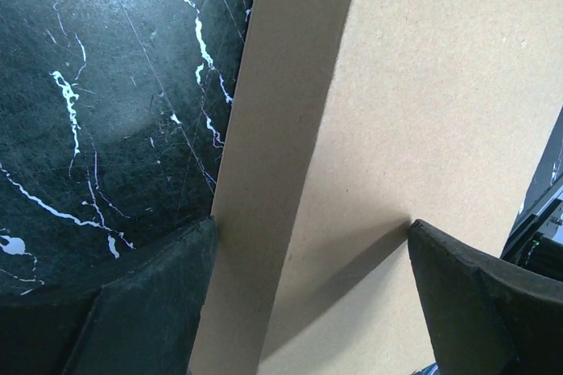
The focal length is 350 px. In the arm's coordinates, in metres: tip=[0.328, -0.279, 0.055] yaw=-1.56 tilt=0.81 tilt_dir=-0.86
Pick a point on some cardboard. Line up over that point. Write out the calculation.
Cardboard: pixel (404, 83)
Where the gripper would land: (311, 226)
Offset right in the picture ≈ 0.021 m
Offset up in the picture ≈ 0.061 m
Picture right, in the arm's axes = (cos(yaw), sin(yaw)) = (cos(-1.56), sin(-1.56)) = (0.011, -1.000)
Picture up, in the arm's axes = (-sin(yaw), cos(yaw)) = (1.000, 0.011)
Move = offset right × picture right + offset up × picture up = 0.021 × (0.011, -1.000) + 0.061 × (1.000, 0.011) = (0.061, -0.020) m
Goal = tip + move = (0.328, -0.279) + (0.061, -0.020) = (0.389, -0.299) m
Length of the move = √(0.061² + (-0.020)²) = 0.064 m
Lined up to begin with (within 0.02 m)? 0.064 ≥ 0.02, so no
